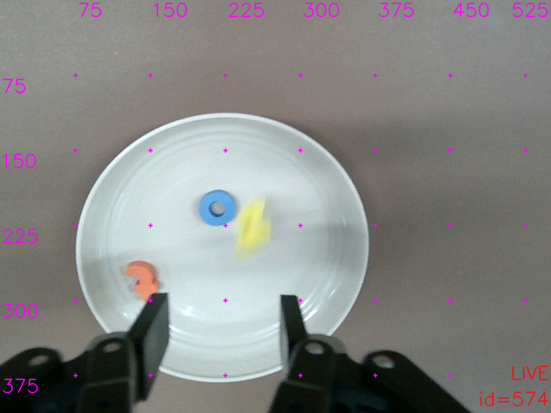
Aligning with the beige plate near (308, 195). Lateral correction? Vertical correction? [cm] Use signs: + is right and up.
[5.3, 3.4]
